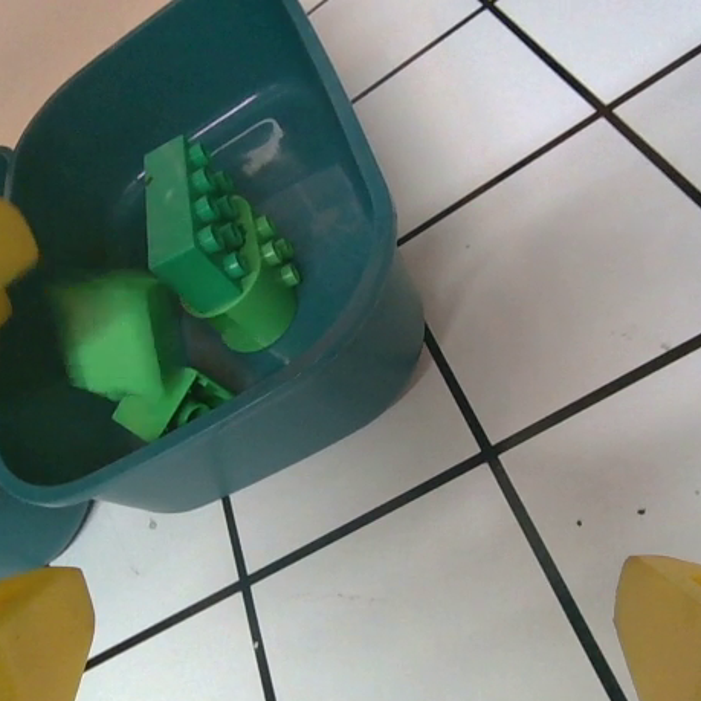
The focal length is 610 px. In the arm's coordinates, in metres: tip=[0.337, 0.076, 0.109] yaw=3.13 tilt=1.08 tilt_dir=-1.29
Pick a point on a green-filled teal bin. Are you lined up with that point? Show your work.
Green-filled teal bin: pixel (234, 75)
Where the gripper would land, going straight down: (519, 653)
Error right in the picture ≈ -0.095 m
Error up in the picture ≈ 0.285 m
Picture right, in the arm's axes = (cos(yaw), sin(yaw)) = (cos(3.13), sin(3.13)) = (-1.000, 0.012)
Picture up, in the arm's axes = (-sin(yaw), cos(yaw)) = (-0.012, -1.000)
Move = error right × picture right + error up × picture up = -0.095 × (-1.000, 0.012) + 0.285 × (-0.012, -1.000) = (0.092, -0.286) m
Target = tip + move = (0.337, 0.076) + (0.092, -0.286) = (0.429, -0.210) m
Length of the move = √(0.092² + (-0.286)²) = 0.300 m
Lined up (within 0.02 m)? 0.300 ≥ 0.02, so no
